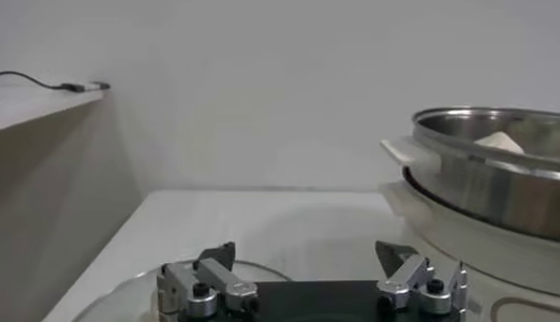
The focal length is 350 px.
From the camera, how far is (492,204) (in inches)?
12.60

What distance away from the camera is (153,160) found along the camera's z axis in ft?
2.48

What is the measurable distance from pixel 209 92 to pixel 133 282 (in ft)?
1.27

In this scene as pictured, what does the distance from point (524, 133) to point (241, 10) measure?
0.52m

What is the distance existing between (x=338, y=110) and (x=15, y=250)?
80.0 centimetres

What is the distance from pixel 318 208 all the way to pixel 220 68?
335mm

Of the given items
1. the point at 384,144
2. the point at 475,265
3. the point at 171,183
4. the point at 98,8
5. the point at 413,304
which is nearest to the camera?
the point at 413,304

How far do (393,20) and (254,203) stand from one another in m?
0.44

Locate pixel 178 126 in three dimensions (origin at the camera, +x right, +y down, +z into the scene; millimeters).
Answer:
(-209, -72, 732)

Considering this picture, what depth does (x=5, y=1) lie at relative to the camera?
0.66m

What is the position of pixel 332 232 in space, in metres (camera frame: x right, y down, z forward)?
(0.090, 0.123, 0.607)

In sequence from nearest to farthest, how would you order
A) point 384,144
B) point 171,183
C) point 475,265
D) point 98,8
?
point 475,265 < point 384,144 < point 98,8 < point 171,183

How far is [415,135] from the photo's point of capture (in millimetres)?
409

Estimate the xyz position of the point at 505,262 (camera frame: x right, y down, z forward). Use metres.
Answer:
(0.215, 0.096, 0.327)

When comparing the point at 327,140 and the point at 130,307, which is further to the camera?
the point at 327,140

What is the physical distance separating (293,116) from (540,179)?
48.8cm

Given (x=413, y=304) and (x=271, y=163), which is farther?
(x=271, y=163)

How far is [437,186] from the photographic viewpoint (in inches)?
14.56

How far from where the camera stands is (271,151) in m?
0.75

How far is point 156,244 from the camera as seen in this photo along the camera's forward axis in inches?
22.04

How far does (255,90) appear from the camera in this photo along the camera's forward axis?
70.8 cm

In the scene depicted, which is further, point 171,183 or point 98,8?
point 171,183

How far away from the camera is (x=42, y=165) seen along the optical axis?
758mm
